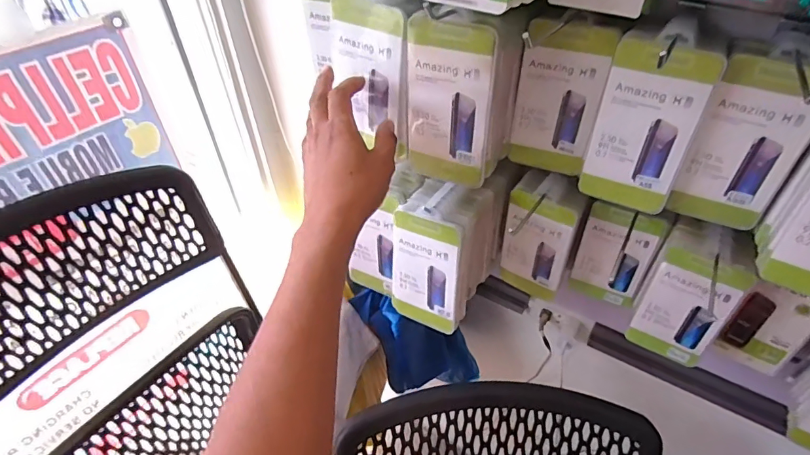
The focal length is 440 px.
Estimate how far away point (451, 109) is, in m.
0.44
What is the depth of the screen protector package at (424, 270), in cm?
55.3
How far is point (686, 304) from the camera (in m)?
0.52
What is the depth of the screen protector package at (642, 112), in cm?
43.1
